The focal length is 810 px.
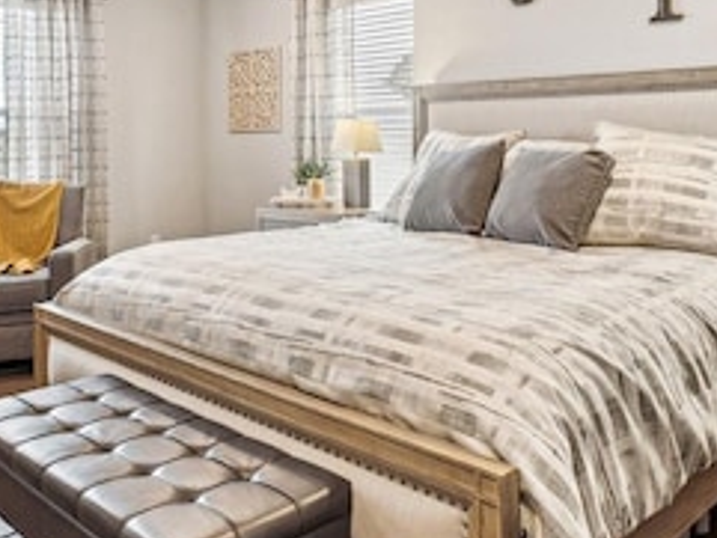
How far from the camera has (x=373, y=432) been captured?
1773 mm

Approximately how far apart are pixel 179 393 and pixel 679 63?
2.61 m

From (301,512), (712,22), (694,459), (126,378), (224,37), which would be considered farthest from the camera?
(224,37)

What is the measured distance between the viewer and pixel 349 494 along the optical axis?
1838mm

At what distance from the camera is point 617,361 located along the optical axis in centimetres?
190

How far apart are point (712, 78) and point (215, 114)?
3.77m

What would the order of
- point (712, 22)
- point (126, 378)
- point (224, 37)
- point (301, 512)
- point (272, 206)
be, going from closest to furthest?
1. point (301, 512)
2. point (126, 378)
3. point (712, 22)
4. point (272, 206)
5. point (224, 37)

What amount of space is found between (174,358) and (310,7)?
3.29 meters

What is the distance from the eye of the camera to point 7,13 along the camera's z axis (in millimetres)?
5059

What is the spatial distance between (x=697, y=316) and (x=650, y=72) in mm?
1697

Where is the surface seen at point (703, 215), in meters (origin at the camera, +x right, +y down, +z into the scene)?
(1.22, -0.20, 2.84)

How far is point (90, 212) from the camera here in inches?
217

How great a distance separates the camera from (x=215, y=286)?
2.47 metres

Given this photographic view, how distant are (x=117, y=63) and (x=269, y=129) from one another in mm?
1177

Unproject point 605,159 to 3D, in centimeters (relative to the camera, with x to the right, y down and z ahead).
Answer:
(94, -43, 305)

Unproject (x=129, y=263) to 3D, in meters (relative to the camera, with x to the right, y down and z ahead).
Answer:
(-0.81, -0.03, 2.88)

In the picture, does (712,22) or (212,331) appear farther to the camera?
(712,22)

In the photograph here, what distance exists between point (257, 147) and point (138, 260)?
3004 millimetres

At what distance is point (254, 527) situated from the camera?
1.64 meters

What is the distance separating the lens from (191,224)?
20.6 ft

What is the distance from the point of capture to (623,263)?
8.57ft

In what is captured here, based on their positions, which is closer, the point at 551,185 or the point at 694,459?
the point at 694,459

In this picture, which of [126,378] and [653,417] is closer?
[653,417]
